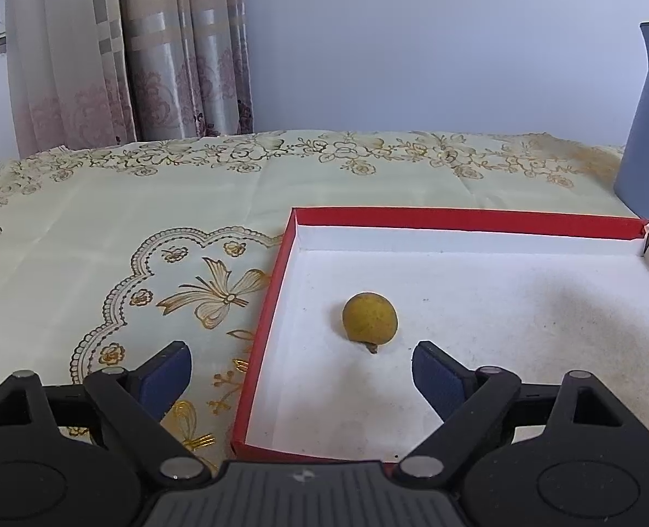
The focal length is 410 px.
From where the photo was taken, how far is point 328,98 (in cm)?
112.1

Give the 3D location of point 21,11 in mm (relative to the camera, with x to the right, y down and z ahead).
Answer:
(-575, -480, 508)

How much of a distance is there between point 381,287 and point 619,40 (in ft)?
3.249

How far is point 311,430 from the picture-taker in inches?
7.35

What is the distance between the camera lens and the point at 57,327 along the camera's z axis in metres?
0.238

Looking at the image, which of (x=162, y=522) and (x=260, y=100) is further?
(x=260, y=100)

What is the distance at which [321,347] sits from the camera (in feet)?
0.756

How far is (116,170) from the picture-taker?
0.436m

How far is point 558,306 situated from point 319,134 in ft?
1.189

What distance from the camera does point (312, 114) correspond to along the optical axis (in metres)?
1.167

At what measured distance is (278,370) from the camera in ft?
0.712

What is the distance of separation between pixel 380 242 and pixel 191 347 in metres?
0.152

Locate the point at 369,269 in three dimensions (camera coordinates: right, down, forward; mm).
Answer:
(31, 4, 286)

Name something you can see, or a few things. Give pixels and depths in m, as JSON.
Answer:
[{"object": "floral tablecloth", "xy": [87, 241], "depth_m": 0.322}, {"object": "shallow red box", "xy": [470, 217], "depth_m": 0.290}, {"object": "small round yellow-brown fruit", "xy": [370, 318], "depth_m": 0.218}]

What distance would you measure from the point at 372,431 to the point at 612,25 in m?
1.073

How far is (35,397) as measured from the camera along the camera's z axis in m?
0.074

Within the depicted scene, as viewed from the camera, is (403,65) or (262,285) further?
(403,65)

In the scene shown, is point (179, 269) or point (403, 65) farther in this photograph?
point (403, 65)
